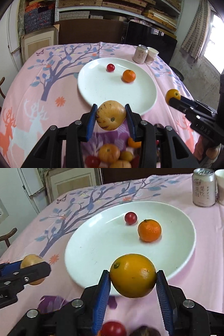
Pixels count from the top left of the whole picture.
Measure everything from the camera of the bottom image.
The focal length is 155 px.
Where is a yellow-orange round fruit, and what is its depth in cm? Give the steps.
Location: (133, 275)
Edges: (133, 253), (133, 298)
Span in the image = 298 − 253 = 45 px
Actual span ≈ 3.7 cm
Depth = focal length × actual span ÷ span in the image = 155 × 3.7 ÷ 45 = 12.7 cm
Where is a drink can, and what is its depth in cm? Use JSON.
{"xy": [203, 187], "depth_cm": 33.7}
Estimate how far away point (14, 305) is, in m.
0.24
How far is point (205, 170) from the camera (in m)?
0.35
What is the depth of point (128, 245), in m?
0.31
